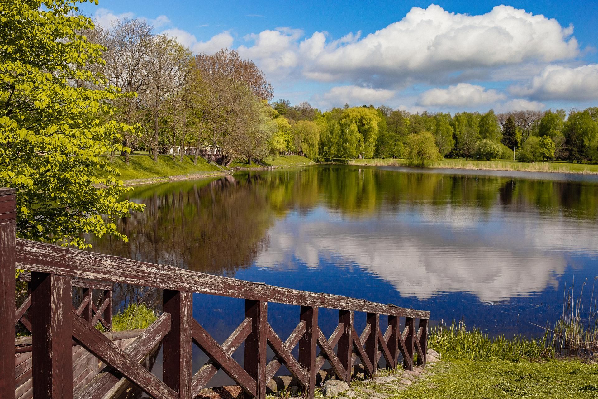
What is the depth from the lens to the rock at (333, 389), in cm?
541.0
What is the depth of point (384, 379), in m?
6.53
